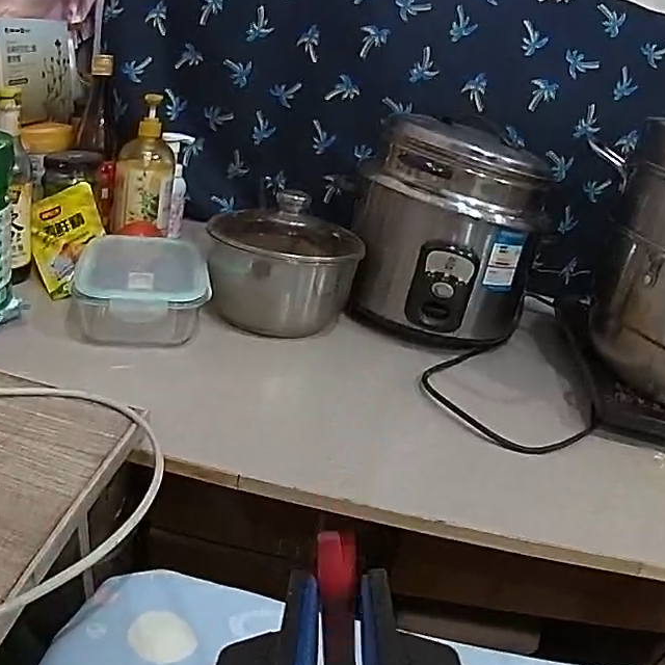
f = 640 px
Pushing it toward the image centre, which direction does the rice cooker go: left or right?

left

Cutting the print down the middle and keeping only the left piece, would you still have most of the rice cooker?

no

